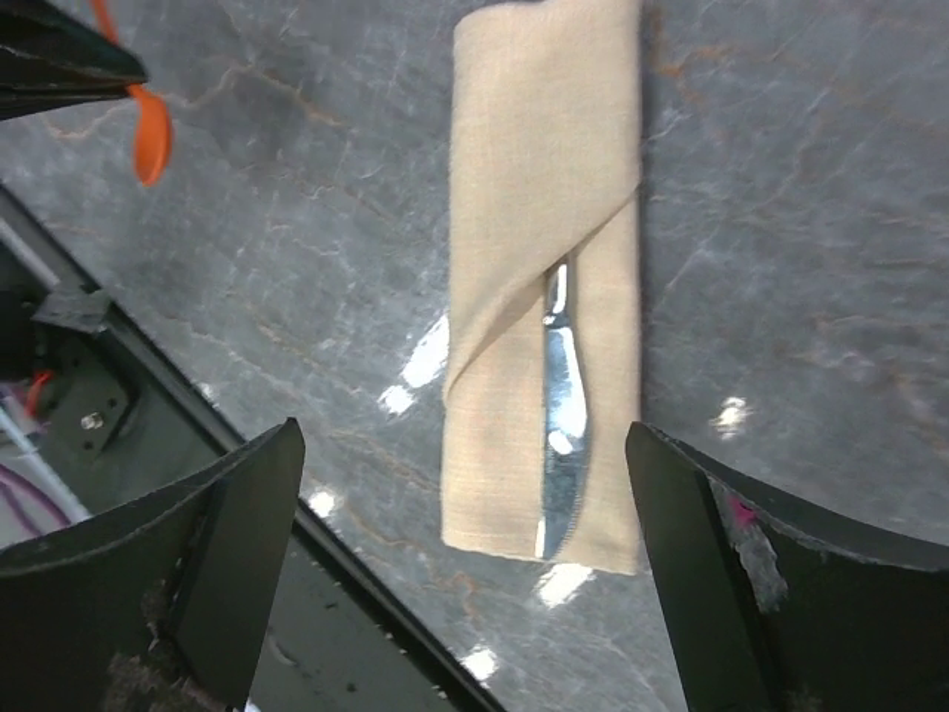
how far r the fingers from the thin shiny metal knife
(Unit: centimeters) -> 12.1 cm
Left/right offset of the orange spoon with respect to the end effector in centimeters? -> 16.5 cm left
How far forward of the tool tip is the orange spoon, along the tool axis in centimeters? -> 20.8 cm
